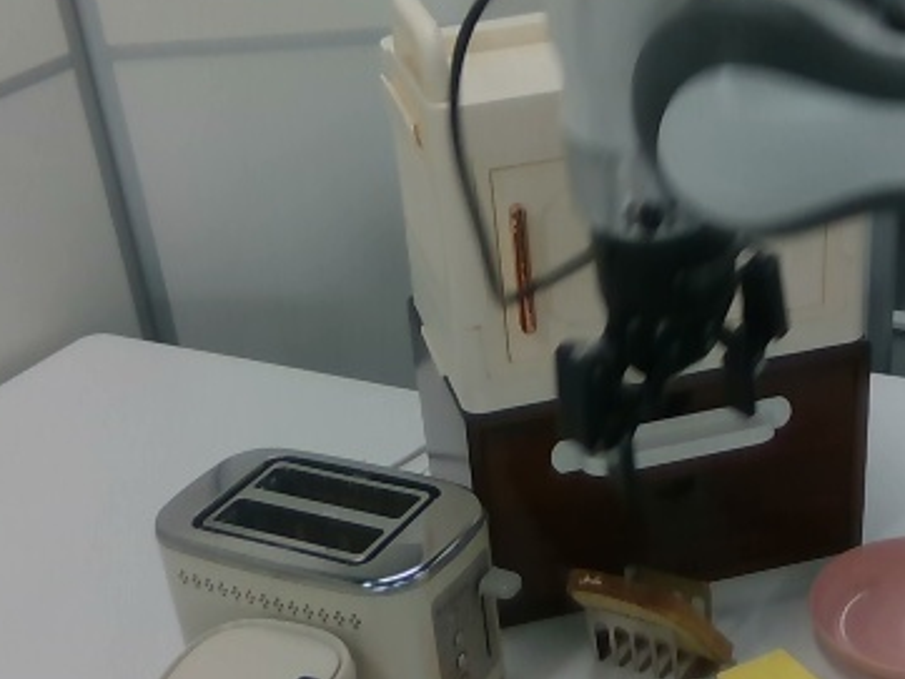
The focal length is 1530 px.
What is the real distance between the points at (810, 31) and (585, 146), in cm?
17.7
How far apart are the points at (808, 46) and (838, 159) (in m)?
0.04
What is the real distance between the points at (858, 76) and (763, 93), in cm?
3.5
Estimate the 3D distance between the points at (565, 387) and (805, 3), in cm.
27.7
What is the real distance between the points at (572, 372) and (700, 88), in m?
0.24
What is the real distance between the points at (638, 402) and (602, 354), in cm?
3.6
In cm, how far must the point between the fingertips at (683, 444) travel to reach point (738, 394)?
4.6
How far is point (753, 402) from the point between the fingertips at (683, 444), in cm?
4.8
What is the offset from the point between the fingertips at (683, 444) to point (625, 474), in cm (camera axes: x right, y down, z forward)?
-3.6, 1.8, -3.1
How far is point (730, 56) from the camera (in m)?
0.57
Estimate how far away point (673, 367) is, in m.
0.82
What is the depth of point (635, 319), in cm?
79.0
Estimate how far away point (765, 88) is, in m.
0.57
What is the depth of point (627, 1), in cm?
66.4
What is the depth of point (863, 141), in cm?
57.5
